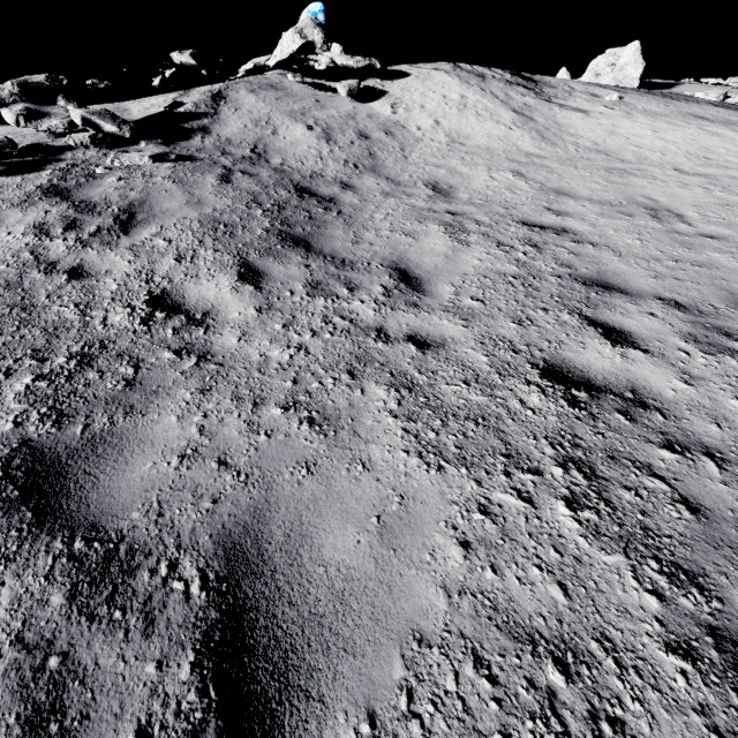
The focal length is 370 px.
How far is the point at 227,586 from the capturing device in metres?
1.87

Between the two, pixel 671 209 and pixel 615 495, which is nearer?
pixel 615 495

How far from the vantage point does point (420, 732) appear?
57.3 inches

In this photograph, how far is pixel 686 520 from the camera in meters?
2.22

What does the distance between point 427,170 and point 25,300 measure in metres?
8.04

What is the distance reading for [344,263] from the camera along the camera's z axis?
16.7 feet

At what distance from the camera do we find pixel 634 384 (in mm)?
3229

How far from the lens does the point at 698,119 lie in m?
12.4

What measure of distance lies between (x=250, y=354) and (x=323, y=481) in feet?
5.37

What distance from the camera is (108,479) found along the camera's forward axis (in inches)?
92.5

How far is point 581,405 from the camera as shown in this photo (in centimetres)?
303

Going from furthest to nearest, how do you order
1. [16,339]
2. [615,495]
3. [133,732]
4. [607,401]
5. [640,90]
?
[640,90]
[16,339]
[607,401]
[615,495]
[133,732]

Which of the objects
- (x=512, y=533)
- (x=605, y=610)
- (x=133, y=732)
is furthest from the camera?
(x=512, y=533)

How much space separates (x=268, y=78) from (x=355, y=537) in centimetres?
1520

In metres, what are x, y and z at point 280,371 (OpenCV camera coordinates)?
(-0.79, 0.03, 3.32)

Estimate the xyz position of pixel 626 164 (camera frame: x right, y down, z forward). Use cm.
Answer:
(658, -523, 942)

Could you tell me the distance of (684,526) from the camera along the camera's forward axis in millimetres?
2193

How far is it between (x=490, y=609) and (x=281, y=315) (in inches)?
127

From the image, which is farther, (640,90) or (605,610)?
(640,90)

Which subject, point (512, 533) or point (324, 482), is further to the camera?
point (324, 482)

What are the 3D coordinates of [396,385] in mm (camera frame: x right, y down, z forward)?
(235, 145, 3199)

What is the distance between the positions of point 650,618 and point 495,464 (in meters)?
1.06

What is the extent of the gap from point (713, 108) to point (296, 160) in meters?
16.1
